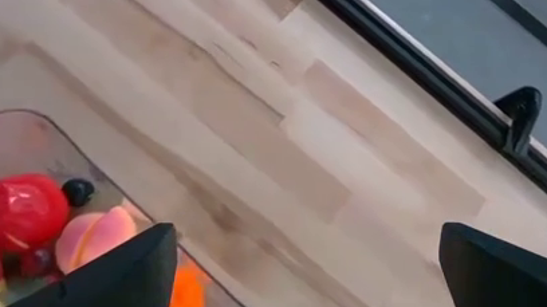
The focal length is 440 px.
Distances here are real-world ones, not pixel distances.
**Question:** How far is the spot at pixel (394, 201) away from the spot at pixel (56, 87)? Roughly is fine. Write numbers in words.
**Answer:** Three hundred thirty millimetres.

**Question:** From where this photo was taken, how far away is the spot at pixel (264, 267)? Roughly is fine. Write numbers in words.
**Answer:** Three hundred eighty-two millimetres.

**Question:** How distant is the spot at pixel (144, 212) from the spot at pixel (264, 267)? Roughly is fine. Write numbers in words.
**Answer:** One hundred fifteen millimetres.

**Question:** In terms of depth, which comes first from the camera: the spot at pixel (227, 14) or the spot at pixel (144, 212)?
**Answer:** The spot at pixel (144, 212).

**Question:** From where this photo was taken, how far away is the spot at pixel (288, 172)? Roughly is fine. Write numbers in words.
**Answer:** Four hundred ten millimetres.

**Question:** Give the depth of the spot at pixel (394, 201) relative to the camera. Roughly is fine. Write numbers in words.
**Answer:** Four hundred twenty millimetres.

